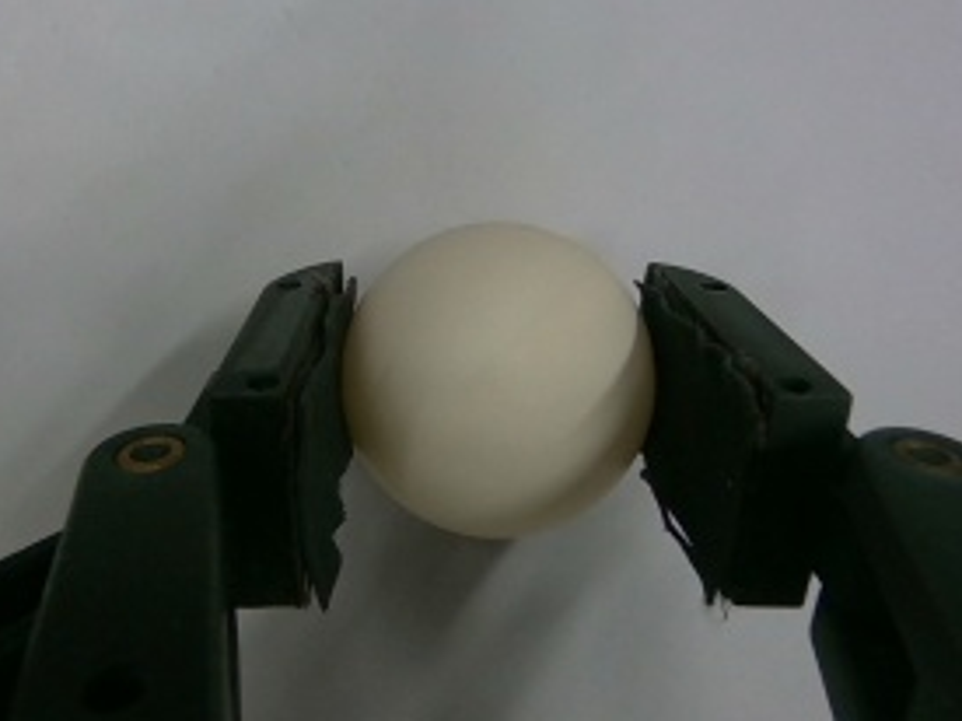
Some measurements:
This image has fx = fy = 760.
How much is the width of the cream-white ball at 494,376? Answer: 3.3 cm
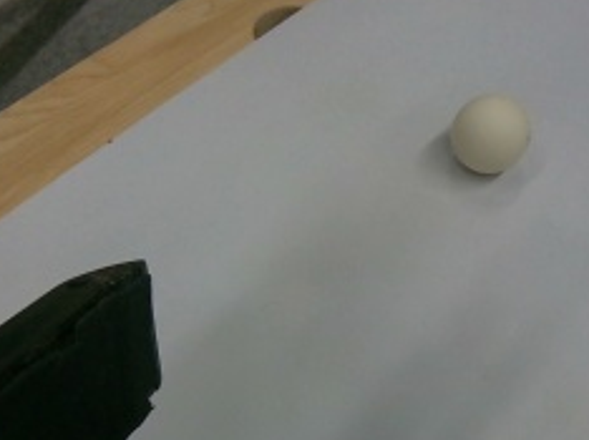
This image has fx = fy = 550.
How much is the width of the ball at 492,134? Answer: 4.0 cm
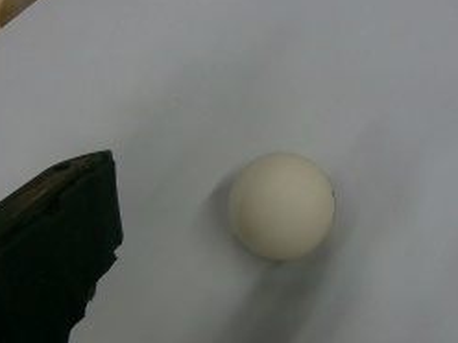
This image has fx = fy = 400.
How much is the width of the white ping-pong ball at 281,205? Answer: 3.9 cm
